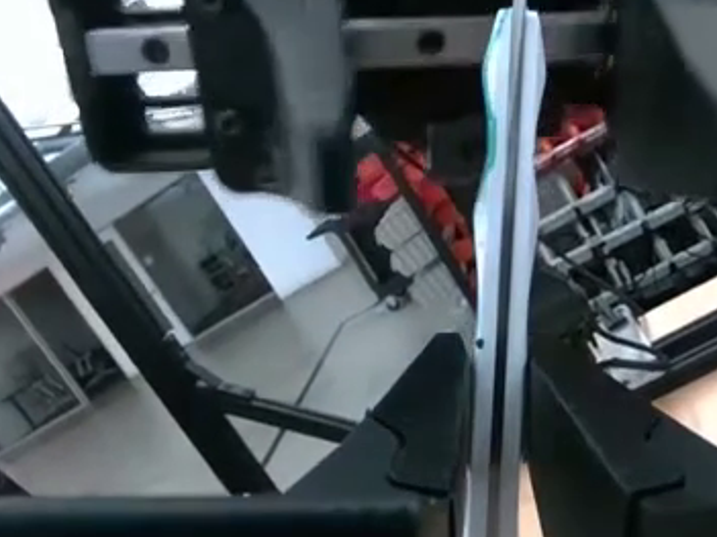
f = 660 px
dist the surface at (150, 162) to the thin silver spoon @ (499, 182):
10 cm
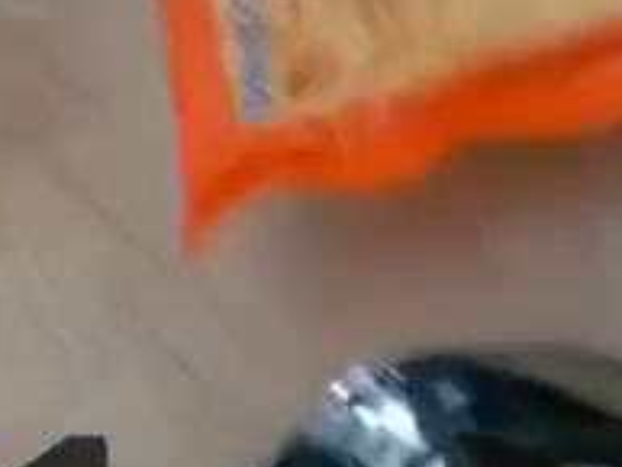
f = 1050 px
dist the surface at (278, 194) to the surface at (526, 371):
4 cm
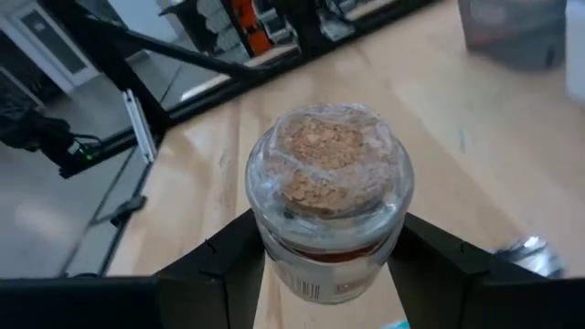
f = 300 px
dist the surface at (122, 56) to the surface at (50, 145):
28 cm
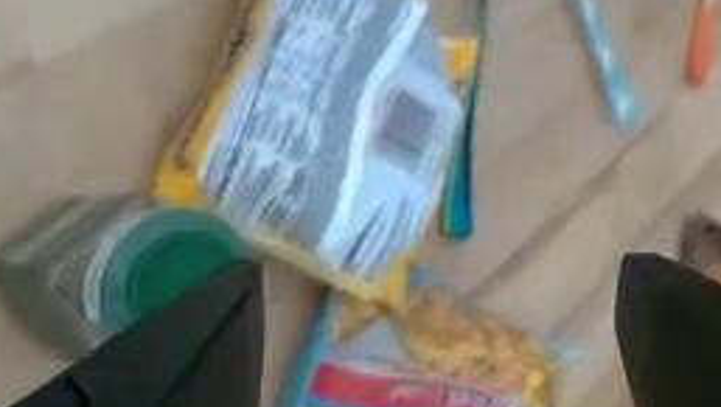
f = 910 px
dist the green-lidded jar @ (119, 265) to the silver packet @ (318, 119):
13 cm
